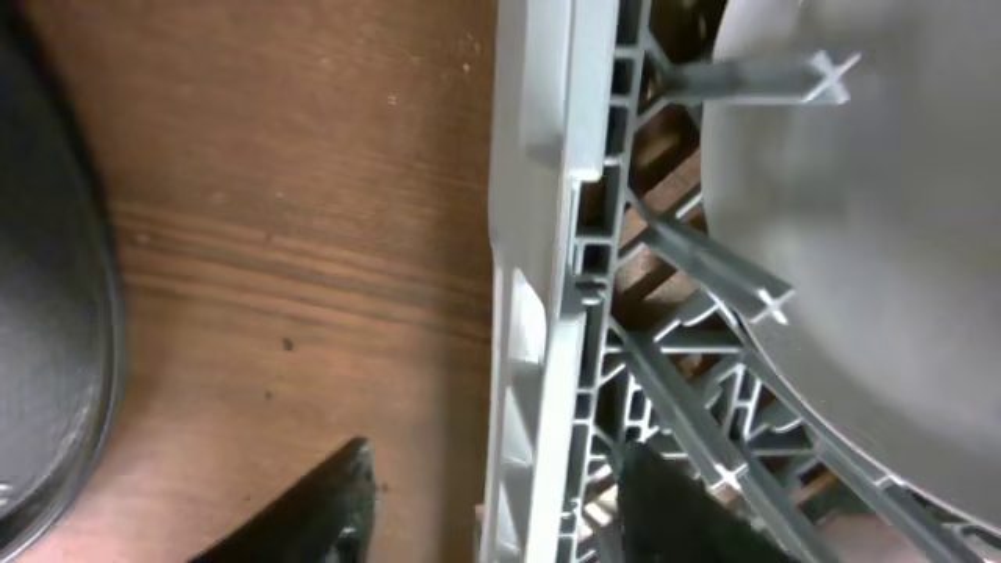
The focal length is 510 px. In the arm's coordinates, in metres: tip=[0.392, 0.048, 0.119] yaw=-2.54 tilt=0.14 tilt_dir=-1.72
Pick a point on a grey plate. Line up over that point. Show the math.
Grey plate: pixel (60, 305)
Spot straight below the gripper: (468, 266)
Offset right in the picture ≈ -0.167 m
Offset up in the picture ≈ -0.013 m
Picture right, in the arm's axes = (cos(yaw), sin(yaw)) = (cos(-2.54), sin(-2.54)) = (-0.824, -0.566)
Picture up, in the arm's axes = (-sin(yaw), cos(yaw)) = (0.566, -0.824)
Move = offset right × picture right + offset up × picture up = -0.167 × (-0.824, -0.566) + (-0.013) × (0.566, -0.824) = (0.130, 0.105) m
Target = tip + move = (0.392, 0.048) + (0.130, 0.105) = (0.522, 0.153) m
Distance to move = √(0.130² + 0.105²) = 0.167 m
Lined up before moving (within 0.02 m)? 0.167 ≥ 0.02, so no
